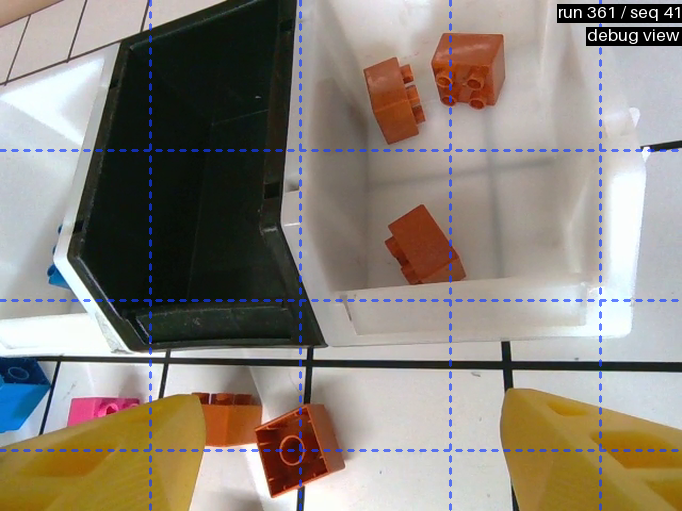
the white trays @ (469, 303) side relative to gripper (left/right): right
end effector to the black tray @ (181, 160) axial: 19.8 centimetres
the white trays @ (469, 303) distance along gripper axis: 7.2 centimetres
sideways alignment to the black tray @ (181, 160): left by 10.4 centimetres
